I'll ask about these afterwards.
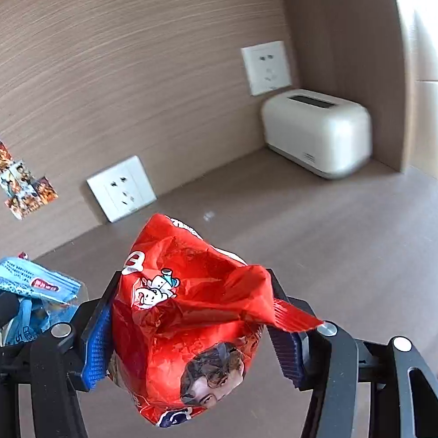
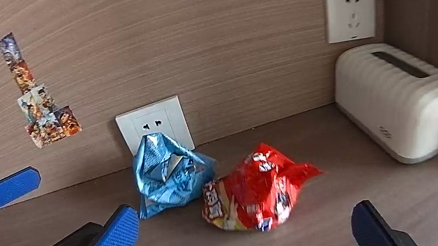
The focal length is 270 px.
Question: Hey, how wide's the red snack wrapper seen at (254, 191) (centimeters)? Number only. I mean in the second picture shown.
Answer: 7.1

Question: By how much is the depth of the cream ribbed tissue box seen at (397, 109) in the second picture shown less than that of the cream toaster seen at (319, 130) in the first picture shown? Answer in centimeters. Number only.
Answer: 6.9

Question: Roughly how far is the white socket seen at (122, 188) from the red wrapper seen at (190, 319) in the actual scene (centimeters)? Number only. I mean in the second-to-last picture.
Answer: 35.1

